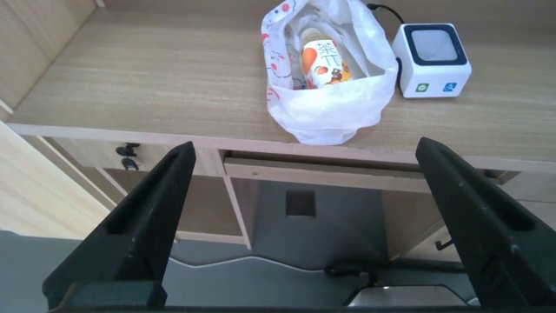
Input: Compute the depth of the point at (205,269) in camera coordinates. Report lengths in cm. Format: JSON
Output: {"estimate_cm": 100.2}
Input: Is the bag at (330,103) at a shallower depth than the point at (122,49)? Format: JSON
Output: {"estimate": true}
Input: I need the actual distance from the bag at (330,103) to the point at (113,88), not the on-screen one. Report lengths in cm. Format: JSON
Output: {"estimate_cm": 35.9}
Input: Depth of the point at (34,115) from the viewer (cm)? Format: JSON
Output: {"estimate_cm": 44.7}
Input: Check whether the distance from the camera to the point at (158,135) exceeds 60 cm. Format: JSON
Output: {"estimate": false}
